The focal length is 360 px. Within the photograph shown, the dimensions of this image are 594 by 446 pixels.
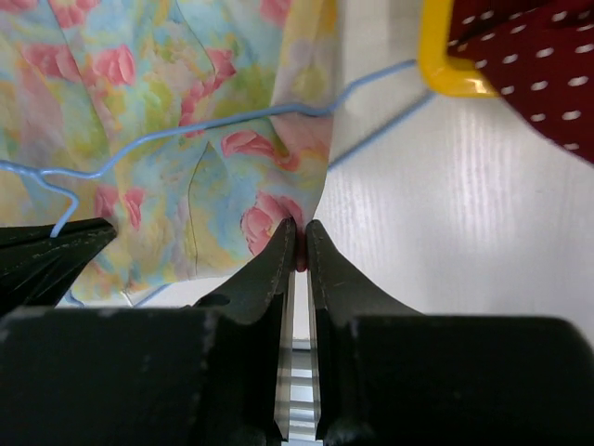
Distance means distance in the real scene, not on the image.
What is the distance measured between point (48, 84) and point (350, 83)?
0.217 meters

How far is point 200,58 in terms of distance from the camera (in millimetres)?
221

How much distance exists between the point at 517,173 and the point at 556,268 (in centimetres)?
6.9

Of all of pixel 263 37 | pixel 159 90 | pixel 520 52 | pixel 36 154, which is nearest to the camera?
pixel 520 52

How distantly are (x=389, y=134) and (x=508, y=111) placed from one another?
70mm

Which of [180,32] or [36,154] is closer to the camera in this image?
[180,32]

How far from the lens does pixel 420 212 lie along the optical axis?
241 millimetres

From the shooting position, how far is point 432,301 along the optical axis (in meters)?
0.254

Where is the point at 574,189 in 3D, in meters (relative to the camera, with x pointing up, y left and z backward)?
(0.017, -0.170, -0.217)

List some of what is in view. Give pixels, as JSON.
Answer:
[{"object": "hanger", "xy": [233, 120]}]

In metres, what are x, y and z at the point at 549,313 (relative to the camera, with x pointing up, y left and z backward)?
(-0.064, -0.171, -0.238)

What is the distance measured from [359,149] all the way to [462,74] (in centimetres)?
8.7

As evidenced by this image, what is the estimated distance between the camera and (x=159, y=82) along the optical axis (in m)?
0.238

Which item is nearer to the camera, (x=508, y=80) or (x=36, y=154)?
(x=508, y=80)

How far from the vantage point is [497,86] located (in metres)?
0.149

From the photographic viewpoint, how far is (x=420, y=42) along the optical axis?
0.166 meters

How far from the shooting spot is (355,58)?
0.226 metres

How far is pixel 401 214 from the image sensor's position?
24.4 centimetres
